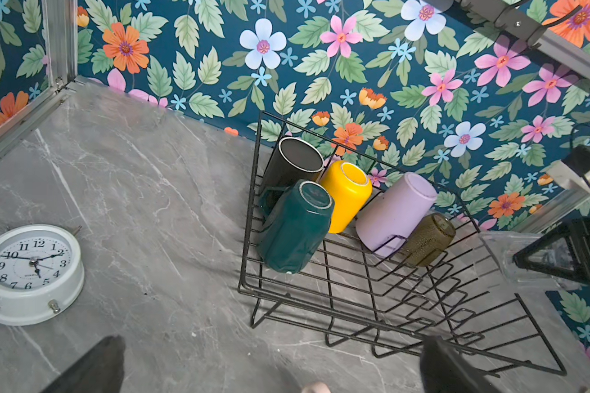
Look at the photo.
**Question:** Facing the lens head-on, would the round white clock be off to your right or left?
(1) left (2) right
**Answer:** (2) right

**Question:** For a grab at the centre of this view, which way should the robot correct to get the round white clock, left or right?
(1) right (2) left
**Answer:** (2) left

